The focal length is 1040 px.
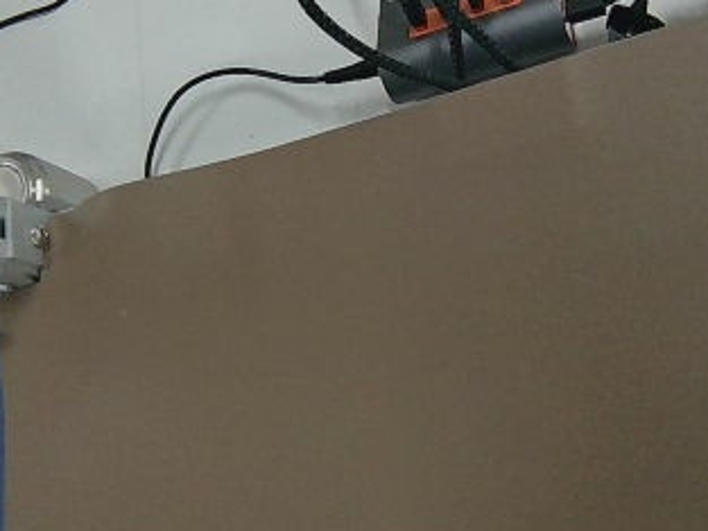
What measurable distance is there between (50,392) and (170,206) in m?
0.09

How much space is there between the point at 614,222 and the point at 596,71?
0.06 meters

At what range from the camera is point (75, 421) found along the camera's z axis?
0.44m

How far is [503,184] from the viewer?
1.269ft

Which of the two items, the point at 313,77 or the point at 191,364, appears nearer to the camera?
the point at 191,364

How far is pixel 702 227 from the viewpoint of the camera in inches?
13.89

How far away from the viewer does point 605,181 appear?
1.216 feet

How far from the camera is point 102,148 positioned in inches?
23.90

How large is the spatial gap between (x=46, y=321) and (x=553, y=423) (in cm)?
22.0

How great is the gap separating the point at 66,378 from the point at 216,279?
0.249 ft

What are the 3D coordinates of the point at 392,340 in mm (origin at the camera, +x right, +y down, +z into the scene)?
(15, 27, 392)

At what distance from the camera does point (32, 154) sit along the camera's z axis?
628mm

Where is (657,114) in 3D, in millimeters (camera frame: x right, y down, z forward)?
(110, -55, 367)

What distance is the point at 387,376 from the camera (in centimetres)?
39.0

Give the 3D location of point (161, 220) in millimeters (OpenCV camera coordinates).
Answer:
(-79, -19, 443)

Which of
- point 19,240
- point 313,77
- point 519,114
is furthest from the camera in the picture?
point 313,77

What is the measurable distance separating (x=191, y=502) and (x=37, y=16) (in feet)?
1.21

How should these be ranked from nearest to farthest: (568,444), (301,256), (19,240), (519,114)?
1. (568,444)
2. (519,114)
3. (301,256)
4. (19,240)

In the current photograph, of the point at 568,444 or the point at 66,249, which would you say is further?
the point at 66,249

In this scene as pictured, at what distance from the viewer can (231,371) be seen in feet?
1.37

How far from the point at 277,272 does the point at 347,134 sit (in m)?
0.06

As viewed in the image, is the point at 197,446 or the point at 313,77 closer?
the point at 197,446

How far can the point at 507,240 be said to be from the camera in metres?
0.38
